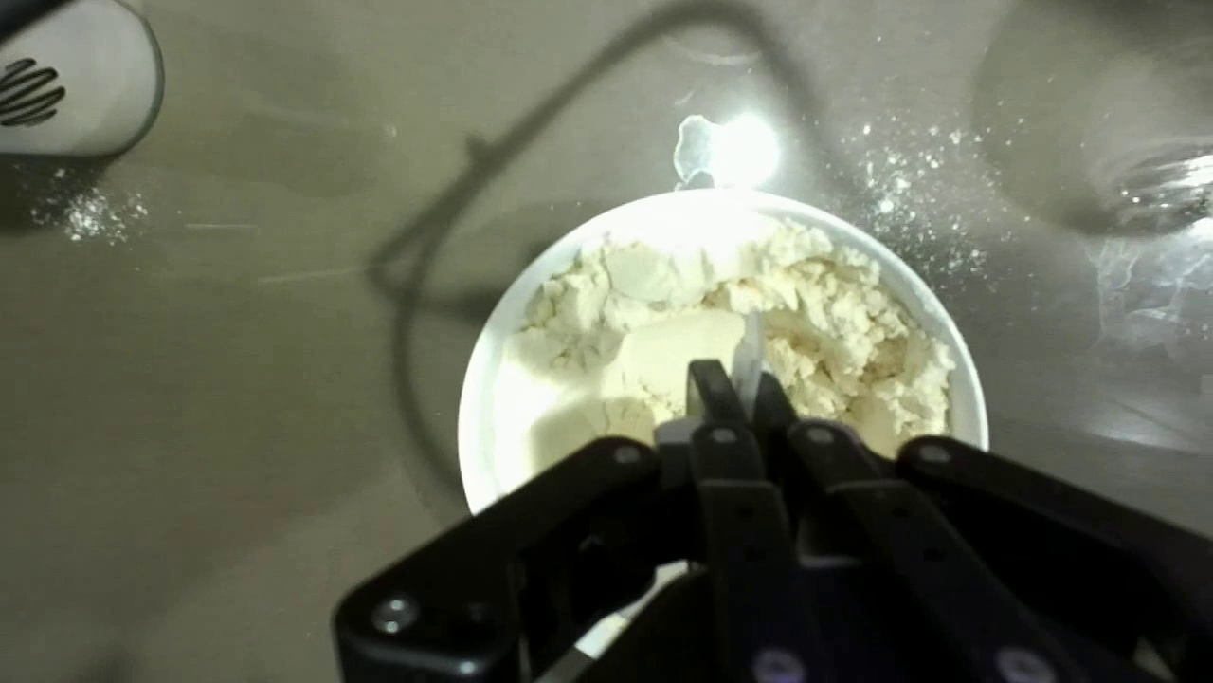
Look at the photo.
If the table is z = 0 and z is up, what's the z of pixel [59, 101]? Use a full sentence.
Measured up from the table, pixel [59, 101] is at 4.7 cm.
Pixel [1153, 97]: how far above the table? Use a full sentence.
Measured up from the table, pixel [1153, 97] is at 0.0 cm.
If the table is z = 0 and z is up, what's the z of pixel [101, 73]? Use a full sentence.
Relative to the table, the height of pixel [101, 73] is 3.0 cm.
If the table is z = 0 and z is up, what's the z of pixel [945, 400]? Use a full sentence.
Relative to the table, the height of pixel [945, 400] is 6.3 cm.
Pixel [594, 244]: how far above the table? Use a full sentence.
Relative to the table, the height of pixel [594, 244] is 6.4 cm.
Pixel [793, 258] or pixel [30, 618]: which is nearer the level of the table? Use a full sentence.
Of pixel [793, 258] and pixel [30, 618], pixel [30, 618] is lower.
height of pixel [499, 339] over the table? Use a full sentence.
Measured up from the table, pixel [499, 339] is at 6.6 cm.
